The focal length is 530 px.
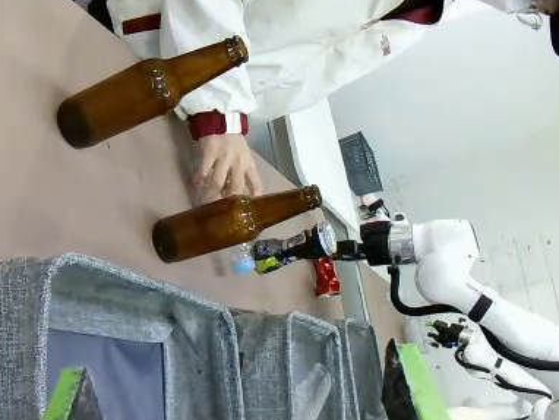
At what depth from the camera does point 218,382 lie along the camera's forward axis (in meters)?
0.528

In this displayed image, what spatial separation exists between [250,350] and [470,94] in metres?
2.921

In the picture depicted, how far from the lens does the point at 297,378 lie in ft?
2.650

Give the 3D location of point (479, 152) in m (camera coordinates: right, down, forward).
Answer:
(1.472, -0.422, 3.705)

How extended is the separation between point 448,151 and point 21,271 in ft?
12.069

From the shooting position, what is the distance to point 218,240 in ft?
1.863

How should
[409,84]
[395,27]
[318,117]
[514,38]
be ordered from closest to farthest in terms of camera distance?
[395,27], [318,117], [514,38], [409,84]

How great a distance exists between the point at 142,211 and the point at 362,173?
184.1cm

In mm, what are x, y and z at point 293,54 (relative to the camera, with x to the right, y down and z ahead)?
(25, -243, 810)

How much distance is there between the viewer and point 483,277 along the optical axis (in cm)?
349.7

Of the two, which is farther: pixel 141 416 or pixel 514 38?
pixel 514 38

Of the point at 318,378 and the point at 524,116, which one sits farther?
the point at 524,116

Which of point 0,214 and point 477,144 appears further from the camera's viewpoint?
point 477,144

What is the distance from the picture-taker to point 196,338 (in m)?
0.537

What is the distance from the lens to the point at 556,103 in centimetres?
315.9

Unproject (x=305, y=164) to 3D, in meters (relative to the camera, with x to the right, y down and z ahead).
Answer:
(0.069, -0.120, 1.403)

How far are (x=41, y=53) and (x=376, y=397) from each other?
100.5 centimetres

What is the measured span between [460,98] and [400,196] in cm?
103.0

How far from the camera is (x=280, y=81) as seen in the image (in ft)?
2.772

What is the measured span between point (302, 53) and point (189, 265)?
386mm

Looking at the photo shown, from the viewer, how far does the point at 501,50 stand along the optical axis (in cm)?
273.0

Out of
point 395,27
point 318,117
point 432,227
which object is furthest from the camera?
point 318,117

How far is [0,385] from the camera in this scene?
283 millimetres
